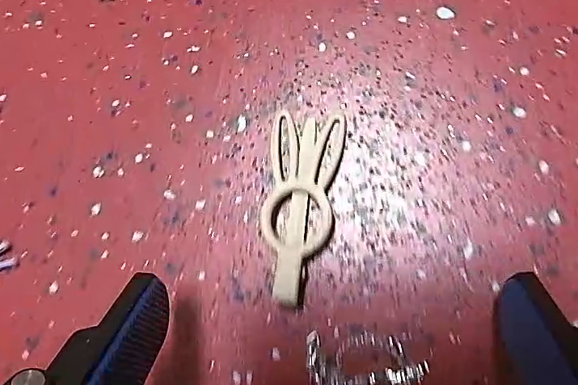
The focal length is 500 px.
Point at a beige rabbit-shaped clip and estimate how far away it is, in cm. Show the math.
Position in the image: (299, 205)
Edge pixels: (285, 306), (311, 117)
Apparent size = sqrt((311 - 285)^2 + (306 - 117)^2) = 191 px
True size ≈ 5.3 cm
Depth = focal length * true size / apparent size = 500 * 5.3 / 191 = 13.9 cm
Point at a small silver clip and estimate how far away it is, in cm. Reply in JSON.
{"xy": [360, 369], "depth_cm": 12.3}
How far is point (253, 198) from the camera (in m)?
0.140
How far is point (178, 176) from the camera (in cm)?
14.4
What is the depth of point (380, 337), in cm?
12.5
